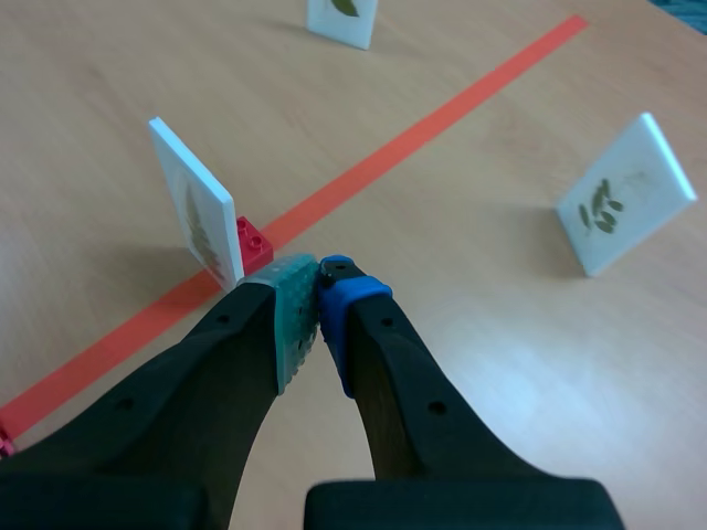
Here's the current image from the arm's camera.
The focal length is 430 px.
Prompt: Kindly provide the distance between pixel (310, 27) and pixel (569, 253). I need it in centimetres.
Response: about 30.3 cm

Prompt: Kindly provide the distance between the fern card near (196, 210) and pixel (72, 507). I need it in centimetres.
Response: about 18.9 cm

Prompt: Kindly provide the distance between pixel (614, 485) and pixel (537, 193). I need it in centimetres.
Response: about 20.9 cm

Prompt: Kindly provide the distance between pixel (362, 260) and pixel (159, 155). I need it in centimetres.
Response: about 14.6 cm

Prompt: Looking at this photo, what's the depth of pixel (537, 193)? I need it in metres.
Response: about 0.345 m

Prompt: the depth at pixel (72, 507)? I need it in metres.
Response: about 0.043 m

